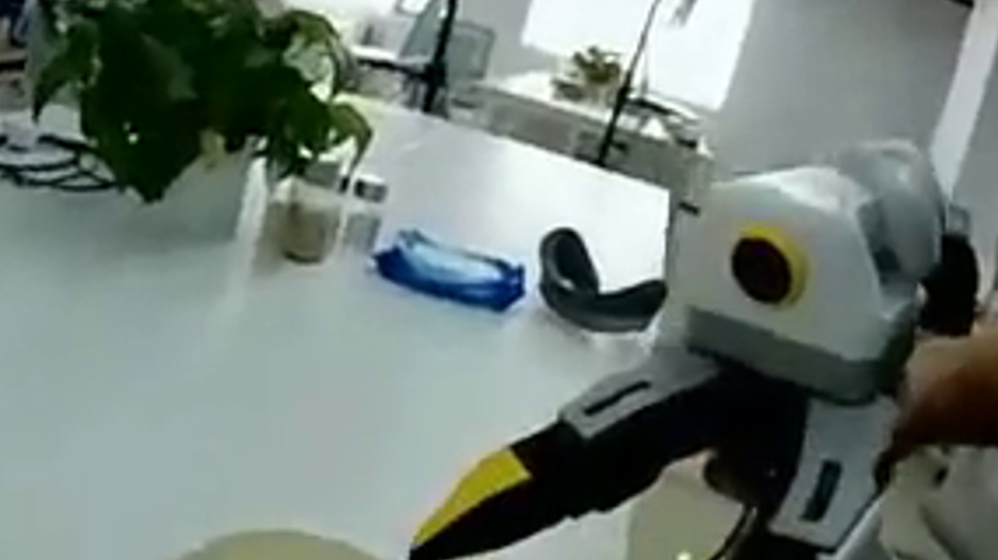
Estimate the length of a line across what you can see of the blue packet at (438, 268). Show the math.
Physical span: about 17.4 cm
Edge pixels: (380, 249), (523, 296)
Span in pixels = sqrt((523 - 380)^2 + (296 - 249)^2) = 151 px
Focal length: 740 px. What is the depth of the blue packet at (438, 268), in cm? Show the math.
Depth = focal length * physical span / span in pixels = 740 * 17.4 / 151 = 85.3 cm
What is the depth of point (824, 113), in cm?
491.6
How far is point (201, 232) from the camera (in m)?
0.84
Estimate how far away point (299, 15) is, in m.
0.78
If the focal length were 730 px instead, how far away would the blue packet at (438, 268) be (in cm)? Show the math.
Depth = focal length * physical span / span in pixels = 730 * 17.4 / 151 = 84.1 cm
